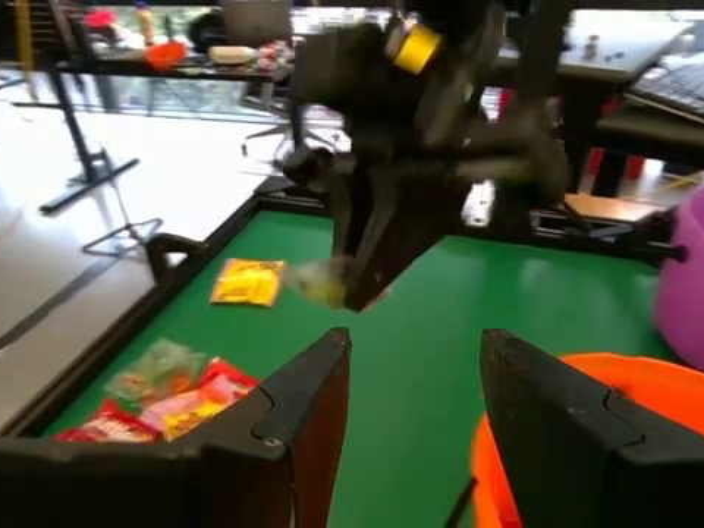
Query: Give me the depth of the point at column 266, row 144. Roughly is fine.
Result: 328cm
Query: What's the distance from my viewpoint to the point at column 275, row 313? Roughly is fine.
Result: 51cm
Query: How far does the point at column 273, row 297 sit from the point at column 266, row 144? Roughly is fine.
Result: 293cm
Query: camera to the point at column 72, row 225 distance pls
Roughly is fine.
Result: 245cm
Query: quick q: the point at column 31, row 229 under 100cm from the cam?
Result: no
